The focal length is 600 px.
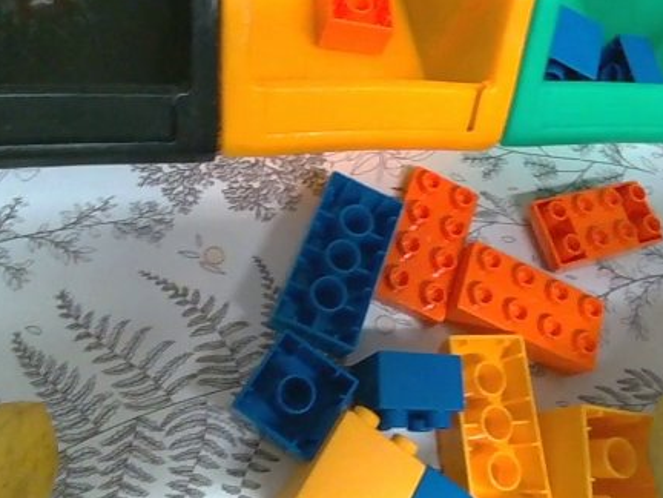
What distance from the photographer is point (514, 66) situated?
23.7 centimetres

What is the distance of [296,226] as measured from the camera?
0.250 m

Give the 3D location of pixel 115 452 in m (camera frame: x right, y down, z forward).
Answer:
(-0.072, 0.068, 0.205)

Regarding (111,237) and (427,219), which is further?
(427,219)

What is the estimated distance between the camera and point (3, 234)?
0.716ft

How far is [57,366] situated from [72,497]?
0.139ft

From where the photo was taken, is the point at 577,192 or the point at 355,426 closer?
the point at 355,426

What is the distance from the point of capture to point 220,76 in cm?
20.4

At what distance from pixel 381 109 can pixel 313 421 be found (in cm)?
11.9

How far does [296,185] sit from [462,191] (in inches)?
2.88

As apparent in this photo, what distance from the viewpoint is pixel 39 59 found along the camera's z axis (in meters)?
0.241

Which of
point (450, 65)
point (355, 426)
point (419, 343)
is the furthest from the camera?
point (450, 65)

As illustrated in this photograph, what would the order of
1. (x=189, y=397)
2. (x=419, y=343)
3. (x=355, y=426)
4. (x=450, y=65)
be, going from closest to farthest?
(x=355, y=426), (x=189, y=397), (x=419, y=343), (x=450, y=65)

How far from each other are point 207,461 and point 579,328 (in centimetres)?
15.5

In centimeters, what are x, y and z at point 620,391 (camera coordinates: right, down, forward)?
(12.7, 6.2, 26.4)

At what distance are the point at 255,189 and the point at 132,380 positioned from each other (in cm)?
8.8

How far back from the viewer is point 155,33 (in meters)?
0.260

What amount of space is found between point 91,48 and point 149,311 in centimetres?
11.6

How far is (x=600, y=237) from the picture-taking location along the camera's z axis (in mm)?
266

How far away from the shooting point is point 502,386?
0.738 feet

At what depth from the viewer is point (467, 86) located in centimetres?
24.1

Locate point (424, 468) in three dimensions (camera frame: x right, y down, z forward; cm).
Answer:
(3.0, 7.1, 19.9)

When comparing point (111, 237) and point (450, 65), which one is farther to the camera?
point (450, 65)
